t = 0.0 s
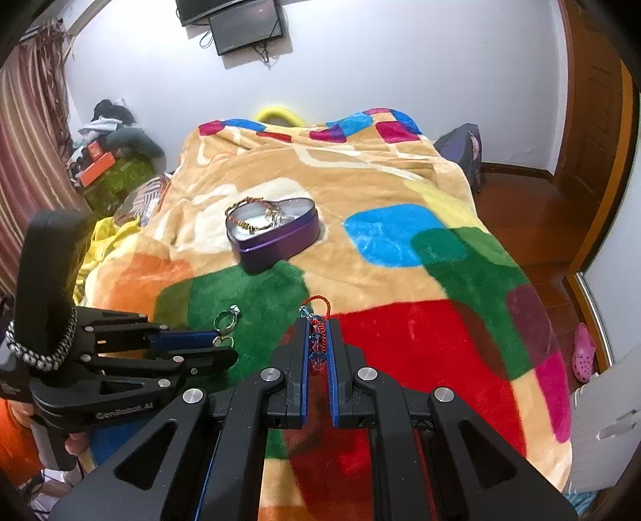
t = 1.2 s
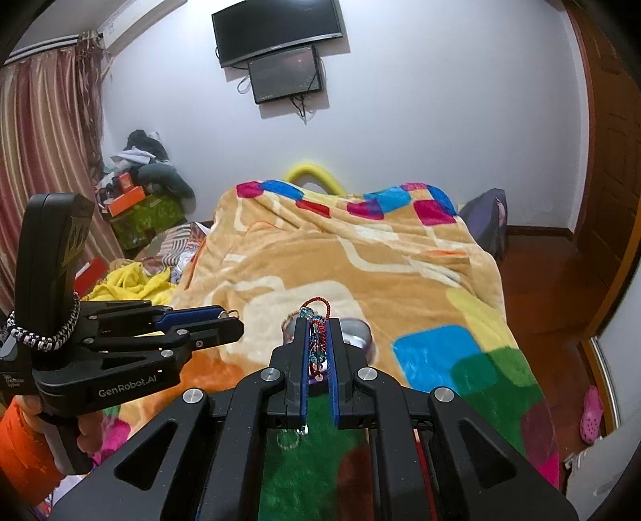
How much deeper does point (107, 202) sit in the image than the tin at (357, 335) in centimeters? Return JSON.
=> {"value_cm": 99.5}
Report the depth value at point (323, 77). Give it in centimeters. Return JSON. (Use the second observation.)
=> {"value_cm": 108.0}
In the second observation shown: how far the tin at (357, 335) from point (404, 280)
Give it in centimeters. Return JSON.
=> {"value_cm": 14.5}
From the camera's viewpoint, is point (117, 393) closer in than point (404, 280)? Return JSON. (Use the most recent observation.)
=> {"value": true}
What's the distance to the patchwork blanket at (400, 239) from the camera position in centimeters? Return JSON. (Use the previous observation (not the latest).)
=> {"value_cm": 22.9}
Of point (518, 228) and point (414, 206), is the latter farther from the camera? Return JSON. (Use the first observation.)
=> {"value": false}
